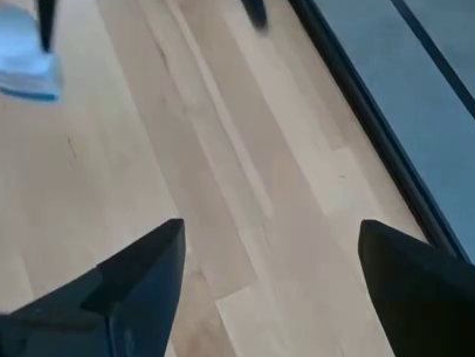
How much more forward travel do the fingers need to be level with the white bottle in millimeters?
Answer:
174 millimetres
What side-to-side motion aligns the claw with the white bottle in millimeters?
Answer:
Left by 160 millimetres
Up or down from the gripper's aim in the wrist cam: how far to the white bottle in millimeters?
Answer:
Up by 32 millimetres
